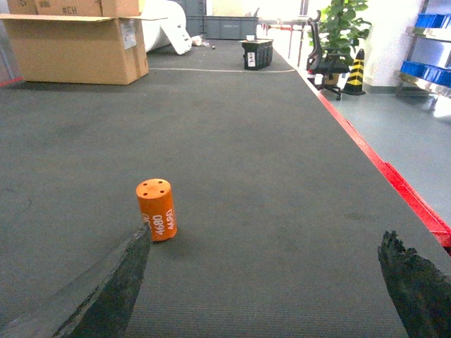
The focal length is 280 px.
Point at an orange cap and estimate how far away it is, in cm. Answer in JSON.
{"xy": [157, 210], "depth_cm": 36.4}
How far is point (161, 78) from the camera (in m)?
1.28
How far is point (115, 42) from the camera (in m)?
1.07
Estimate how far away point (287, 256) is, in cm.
37.9
